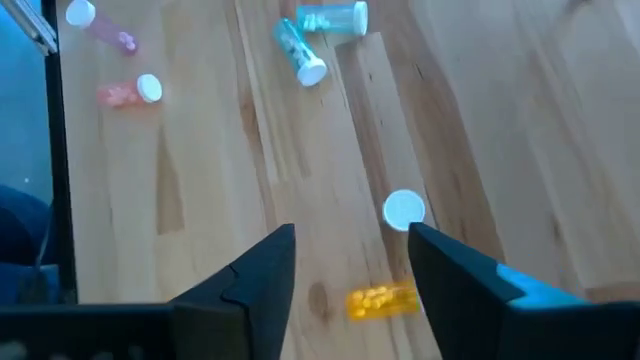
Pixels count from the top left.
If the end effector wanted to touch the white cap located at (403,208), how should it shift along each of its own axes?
1.6 inches right, 1.4 inches down and 3.7 inches forward
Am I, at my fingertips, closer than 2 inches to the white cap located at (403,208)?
no
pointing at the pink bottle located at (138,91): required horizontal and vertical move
8.0 inches left and 1.0 inches up
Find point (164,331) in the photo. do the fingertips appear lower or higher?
higher
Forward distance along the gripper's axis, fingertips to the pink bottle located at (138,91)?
~9.7 inches
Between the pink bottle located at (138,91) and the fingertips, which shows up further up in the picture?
the pink bottle located at (138,91)
